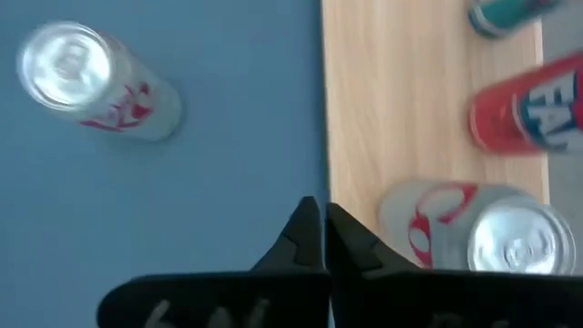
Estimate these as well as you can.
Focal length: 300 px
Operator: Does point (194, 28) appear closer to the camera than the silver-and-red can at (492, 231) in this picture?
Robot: Nope.
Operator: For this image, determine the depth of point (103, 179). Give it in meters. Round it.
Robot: I'd estimate 0.29 m.
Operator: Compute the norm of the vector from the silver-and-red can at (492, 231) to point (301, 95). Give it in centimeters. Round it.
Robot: That's roughly 21 cm.
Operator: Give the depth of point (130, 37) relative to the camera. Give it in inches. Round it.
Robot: That's 12 in.
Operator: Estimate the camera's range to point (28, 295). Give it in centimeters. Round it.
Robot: That's 29 cm.
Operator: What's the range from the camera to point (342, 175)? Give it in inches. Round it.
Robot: 10 in, roughly.
